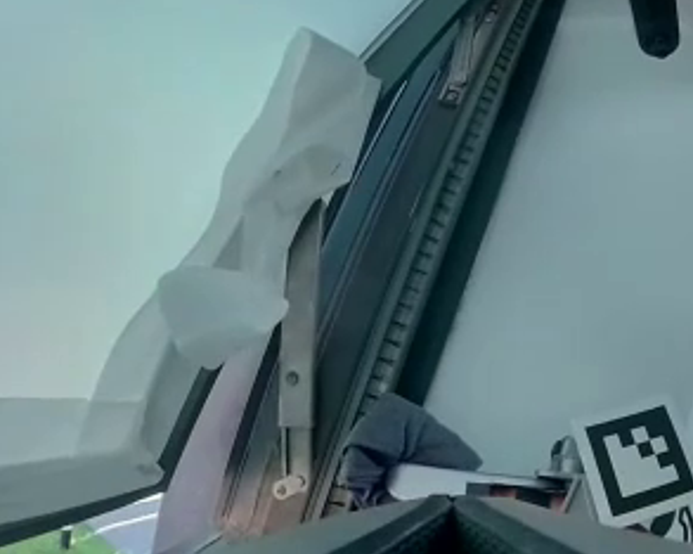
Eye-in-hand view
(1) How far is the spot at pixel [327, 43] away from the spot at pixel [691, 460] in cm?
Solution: 38.8 cm
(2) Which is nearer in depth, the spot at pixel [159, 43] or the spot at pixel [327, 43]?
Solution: The spot at pixel [159, 43]
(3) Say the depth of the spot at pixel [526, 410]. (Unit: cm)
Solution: 27.1 cm
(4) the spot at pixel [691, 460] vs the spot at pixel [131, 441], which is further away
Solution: The spot at pixel [131, 441]
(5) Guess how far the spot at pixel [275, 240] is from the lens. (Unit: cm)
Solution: 27.9 cm
